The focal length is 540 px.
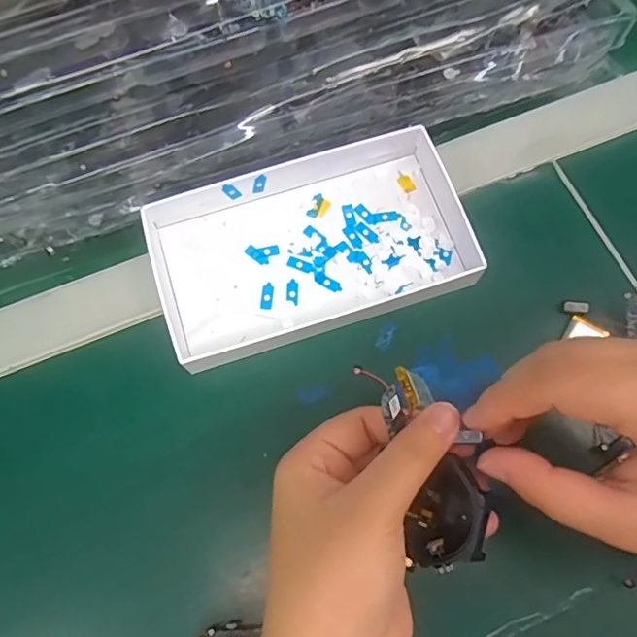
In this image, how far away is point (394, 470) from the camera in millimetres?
210

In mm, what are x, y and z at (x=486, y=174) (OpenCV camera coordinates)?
(110, -94, 356)

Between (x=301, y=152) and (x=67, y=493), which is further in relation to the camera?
(x=67, y=493)

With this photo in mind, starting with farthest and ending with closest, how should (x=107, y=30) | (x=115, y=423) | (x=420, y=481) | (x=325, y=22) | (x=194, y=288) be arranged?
(x=115, y=423) > (x=194, y=288) > (x=325, y=22) > (x=107, y=30) > (x=420, y=481)

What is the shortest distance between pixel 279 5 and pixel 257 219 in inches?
4.86

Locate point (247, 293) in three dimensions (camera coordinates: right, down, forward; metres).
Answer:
(-0.042, -0.015, 0.321)

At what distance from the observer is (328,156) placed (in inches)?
13.21

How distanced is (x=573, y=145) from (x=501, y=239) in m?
0.109

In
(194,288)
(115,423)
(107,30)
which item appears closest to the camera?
(107,30)

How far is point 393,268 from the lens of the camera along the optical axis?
323mm

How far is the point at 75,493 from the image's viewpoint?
0.526 m

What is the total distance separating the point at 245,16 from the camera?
237 mm

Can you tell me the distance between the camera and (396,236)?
32.9 centimetres

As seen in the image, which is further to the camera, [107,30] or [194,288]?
[194,288]

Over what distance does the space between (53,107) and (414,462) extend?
233mm

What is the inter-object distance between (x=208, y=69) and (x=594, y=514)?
0.846 feet

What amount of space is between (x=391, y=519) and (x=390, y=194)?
204 millimetres

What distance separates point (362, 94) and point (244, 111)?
0.070 meters

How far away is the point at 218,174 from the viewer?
331mm

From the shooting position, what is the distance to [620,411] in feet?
0.593

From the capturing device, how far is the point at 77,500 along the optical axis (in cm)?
52.5

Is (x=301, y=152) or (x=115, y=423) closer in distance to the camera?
(x=301, y=152)

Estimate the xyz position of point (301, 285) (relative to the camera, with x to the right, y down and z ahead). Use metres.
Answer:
(-0.010, -0.019, 0.322)
